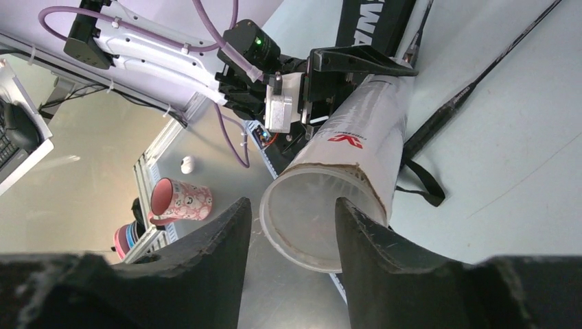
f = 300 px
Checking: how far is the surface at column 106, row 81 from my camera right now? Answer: 733 mm
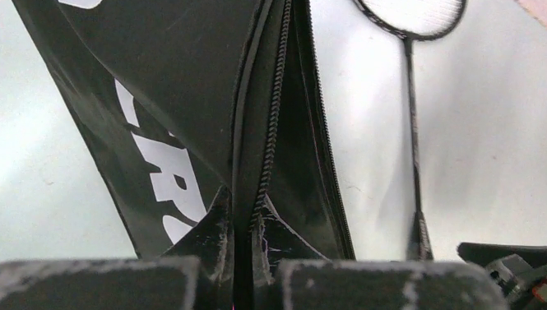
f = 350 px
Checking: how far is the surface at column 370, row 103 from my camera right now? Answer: 402 mm
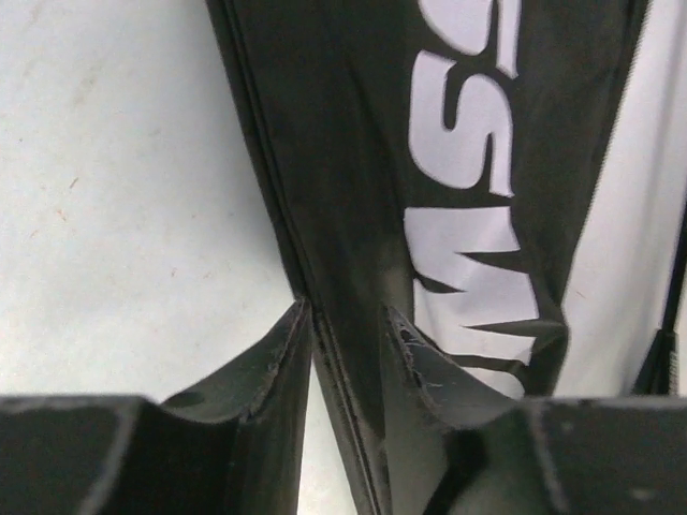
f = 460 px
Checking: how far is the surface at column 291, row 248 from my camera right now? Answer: 155 mm
